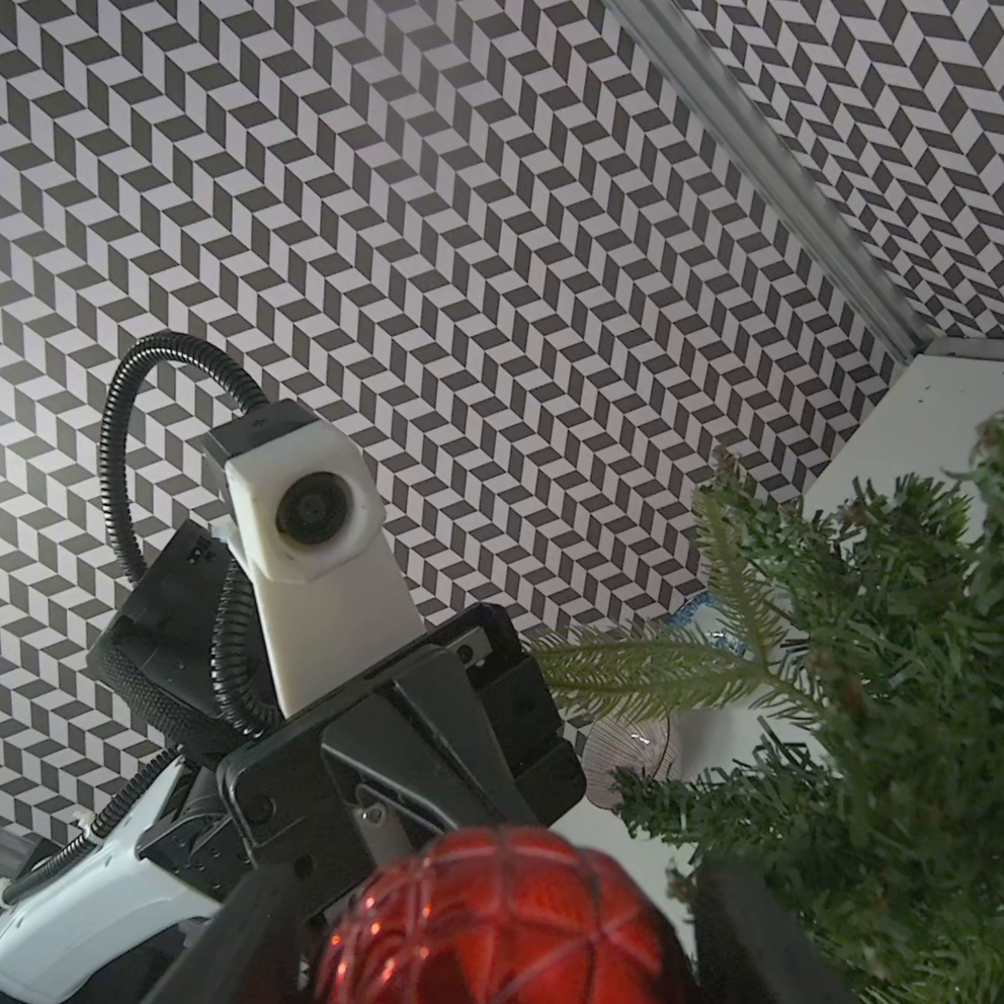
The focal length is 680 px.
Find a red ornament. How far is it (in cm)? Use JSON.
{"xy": [504, 973], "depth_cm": 7.6}
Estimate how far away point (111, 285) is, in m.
0.613
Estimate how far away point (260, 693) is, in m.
0.207
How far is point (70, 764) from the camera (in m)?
0.737
